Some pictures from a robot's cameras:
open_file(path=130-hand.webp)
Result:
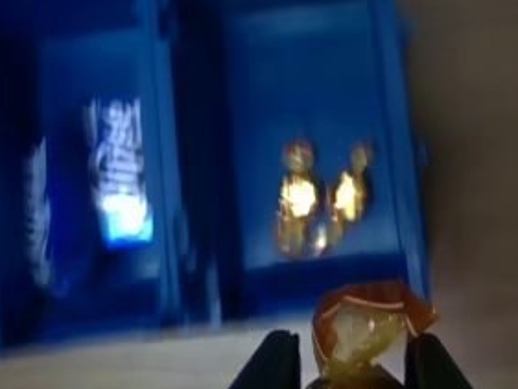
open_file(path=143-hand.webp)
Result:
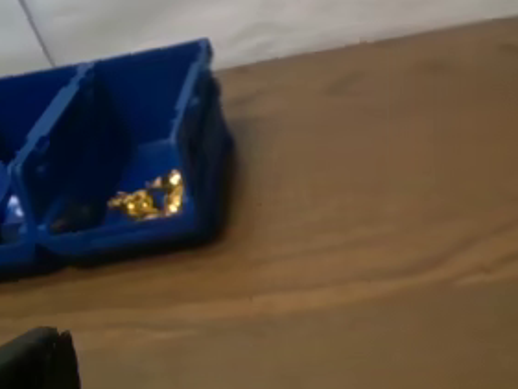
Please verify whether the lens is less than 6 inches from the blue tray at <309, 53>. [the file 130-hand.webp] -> No.
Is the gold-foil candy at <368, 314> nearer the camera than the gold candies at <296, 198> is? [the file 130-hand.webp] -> Yes.
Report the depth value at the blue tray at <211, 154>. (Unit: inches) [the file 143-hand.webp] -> 17 inches.
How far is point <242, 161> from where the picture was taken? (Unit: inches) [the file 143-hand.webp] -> The depth is 19 inches.
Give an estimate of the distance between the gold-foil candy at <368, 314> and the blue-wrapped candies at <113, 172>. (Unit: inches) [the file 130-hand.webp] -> Looks like 10 inches.
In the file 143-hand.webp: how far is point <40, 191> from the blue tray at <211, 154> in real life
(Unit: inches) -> I get 4 inches.
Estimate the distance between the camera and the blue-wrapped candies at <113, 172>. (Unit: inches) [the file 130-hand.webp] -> Roughly 12 inches from the viewpoint.
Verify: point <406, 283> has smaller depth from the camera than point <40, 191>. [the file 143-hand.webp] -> Yes.
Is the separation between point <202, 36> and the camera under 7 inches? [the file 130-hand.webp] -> No.
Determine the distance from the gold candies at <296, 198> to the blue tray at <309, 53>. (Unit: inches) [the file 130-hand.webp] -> Straight line: 3 inches.
